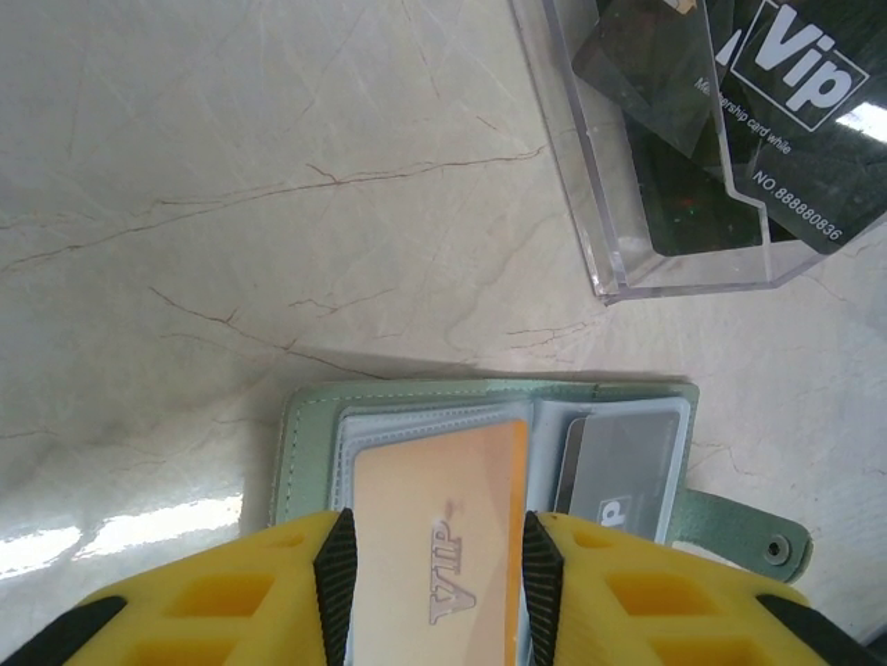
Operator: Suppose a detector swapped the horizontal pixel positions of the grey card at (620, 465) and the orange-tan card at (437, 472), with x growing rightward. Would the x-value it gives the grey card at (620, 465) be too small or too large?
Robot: Too small
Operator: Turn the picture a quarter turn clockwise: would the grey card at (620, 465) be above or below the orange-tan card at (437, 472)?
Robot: Below
